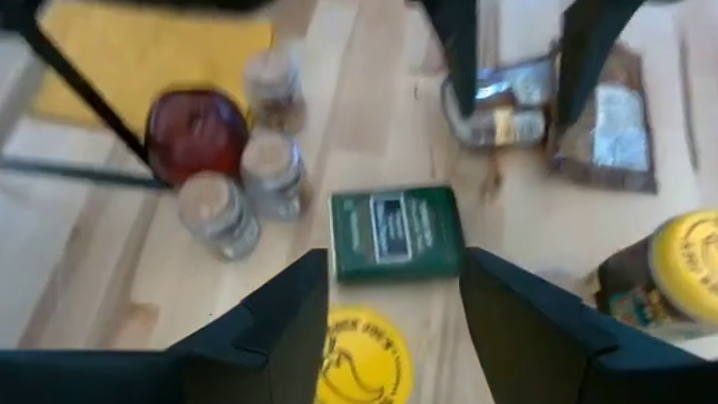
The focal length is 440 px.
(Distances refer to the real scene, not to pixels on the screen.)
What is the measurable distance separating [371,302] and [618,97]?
24.1cm

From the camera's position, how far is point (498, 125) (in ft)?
1.043

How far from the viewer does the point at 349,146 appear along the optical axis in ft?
1.099

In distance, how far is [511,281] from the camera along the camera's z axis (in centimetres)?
8.4

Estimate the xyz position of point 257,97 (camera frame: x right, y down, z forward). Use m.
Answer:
(-0.072, -0.074, 0.302)

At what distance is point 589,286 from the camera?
257 mm

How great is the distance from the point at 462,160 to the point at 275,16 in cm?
22.0

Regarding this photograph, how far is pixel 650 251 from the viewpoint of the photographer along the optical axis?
0.194 metres

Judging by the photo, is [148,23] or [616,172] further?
[148,23]

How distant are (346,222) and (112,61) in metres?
0.268

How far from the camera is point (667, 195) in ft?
1.024

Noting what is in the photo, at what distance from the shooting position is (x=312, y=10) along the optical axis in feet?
1.314

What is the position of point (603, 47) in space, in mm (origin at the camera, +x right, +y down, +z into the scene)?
(116, -73, 207)

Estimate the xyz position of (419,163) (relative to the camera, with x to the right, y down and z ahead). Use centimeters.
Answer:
(4.5, -2.9, 32.8)

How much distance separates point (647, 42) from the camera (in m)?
0.374

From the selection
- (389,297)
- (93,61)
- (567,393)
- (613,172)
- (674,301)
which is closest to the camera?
(567,393)

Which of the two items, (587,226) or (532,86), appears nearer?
(587,226)

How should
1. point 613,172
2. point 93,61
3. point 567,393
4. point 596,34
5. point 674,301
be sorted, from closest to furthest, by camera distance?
point 567,393 < point 674,301 < point 596,34 < point 613,172 < point 93,61

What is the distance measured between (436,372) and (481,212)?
112 mm

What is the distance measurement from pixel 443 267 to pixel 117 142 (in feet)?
0.890

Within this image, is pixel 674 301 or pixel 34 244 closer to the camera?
pixel 674 301

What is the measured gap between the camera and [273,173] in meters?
0.261
